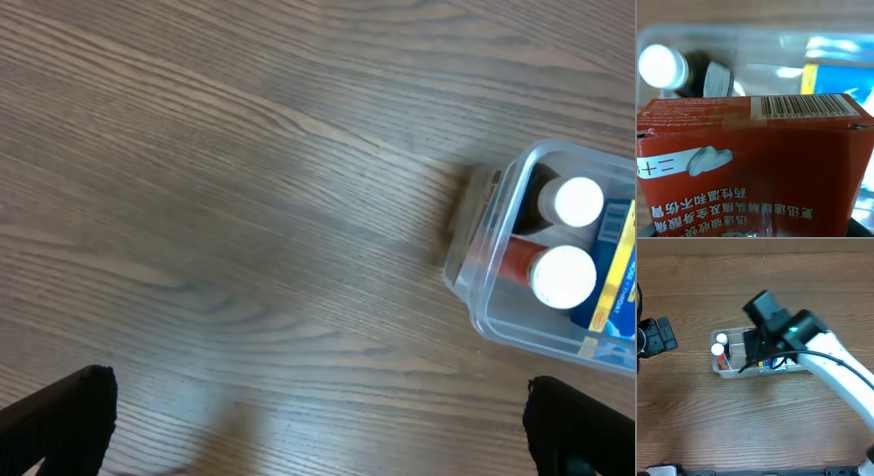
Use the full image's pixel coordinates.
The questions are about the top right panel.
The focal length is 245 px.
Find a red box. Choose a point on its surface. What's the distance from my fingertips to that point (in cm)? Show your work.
Where the fingertips would meet: pixel (752, 224), depth ≈ 9.5 cm
Red box: pixel (748, 173), depth ≈ 6.3 cm
Ahead = object depth - fingertip depth = 6.3 - 9.5 = -3.2 cm
Right of the fingertips ≈ -0.1 cm
Down from the fingertips ≈ -2.5 cm
Straight-line distance = sqrt(ahead^2 + right^2 + down^2) = sqrt((-3.2)^2 + (-0.1)^2 + (-2.5)^2) = 4.1 cm
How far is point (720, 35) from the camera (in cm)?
24.5
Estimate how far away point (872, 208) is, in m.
0.238
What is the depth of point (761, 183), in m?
0.065
